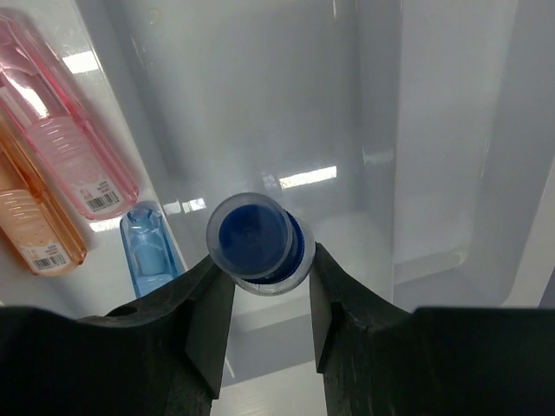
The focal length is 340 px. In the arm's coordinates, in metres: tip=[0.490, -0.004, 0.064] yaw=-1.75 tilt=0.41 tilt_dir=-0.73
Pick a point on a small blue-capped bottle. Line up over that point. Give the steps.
Small blue-capped bottle: at (257, 242)
Going straight down, the gripper lands at: (257, 202)
Gap right in the picture ≈ -0.010 m
Gap up in the picture ≈ 0.035 m (measured parallel to the ground, though from here the point appears below the landing spot)
Picture right, in the arm's axes = (cos(yaw), sin(yaw)) = (cos(-1.75), sin(-1.75)) = (-0.178, -0.984)
Picture up, in the arm's axes = (-sin(yaw), cos(yaw)) = (0.984, -0.178)
Move = gap right · picture right + gap up · picture up = -0.010 · (-0.178, -0.984) + 0.035 · (0.984, -0.178) = (0.036, 0.004) m
Goal = tip + move = (0.490, -0.004) + (0.036, 0.004) = (0.526, 0.000) m
Distance to move = √(0.036² + 0.004²) = 0.036 m
Already lined up (within 0.02 m)? 0.036 ≥ 0.02, so no
